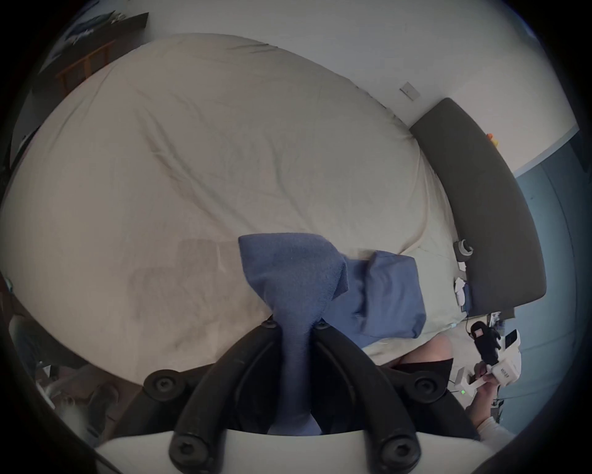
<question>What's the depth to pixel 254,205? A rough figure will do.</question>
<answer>Around 26 cm</answer>
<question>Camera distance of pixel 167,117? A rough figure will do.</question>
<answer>Around 25 cm</answer>
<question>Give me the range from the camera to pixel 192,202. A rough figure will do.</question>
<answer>Around 22 cm</answer>
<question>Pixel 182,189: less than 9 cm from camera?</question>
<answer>No</answer>
